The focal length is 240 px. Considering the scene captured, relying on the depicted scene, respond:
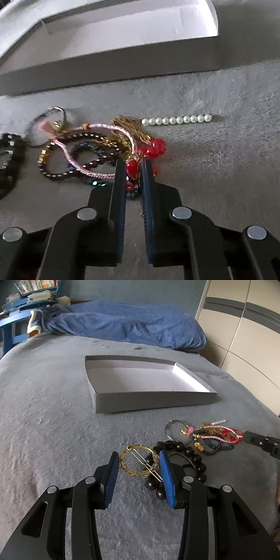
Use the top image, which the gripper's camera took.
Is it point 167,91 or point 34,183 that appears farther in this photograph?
point 167,91

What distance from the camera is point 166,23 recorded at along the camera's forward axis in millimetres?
300

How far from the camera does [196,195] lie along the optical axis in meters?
0.143

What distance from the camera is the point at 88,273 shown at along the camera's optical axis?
0.125 metres

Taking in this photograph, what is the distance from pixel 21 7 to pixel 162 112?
714 millimetres

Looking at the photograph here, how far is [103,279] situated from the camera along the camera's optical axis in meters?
0.121

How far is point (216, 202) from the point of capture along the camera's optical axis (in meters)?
0.137

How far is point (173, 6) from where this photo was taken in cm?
33.0

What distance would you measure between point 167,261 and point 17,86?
26.9 centimetres

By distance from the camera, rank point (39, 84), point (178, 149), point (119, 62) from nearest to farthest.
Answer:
1. point (178, 149)
2. point (119, 62)
3. point (39, 84)

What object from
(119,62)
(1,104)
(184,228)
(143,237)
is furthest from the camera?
(1,104)

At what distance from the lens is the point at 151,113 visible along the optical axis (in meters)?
0.200

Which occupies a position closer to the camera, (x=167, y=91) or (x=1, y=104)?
(x=167, y=91)

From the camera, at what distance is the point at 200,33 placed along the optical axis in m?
0.263

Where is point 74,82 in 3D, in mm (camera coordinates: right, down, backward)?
(-71, -61, -245)

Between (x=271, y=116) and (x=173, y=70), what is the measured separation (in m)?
0.101

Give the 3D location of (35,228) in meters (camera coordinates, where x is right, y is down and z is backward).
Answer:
(-0.073, 0.066, -0.152)

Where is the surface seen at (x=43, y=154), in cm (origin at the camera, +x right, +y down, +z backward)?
(-8.2, 1.4, -19.4)

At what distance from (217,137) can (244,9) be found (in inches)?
9.64

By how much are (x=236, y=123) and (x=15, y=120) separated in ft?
0.745

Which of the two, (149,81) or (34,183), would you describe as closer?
(34,183)

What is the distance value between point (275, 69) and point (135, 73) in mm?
137

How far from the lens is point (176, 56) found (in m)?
0.206
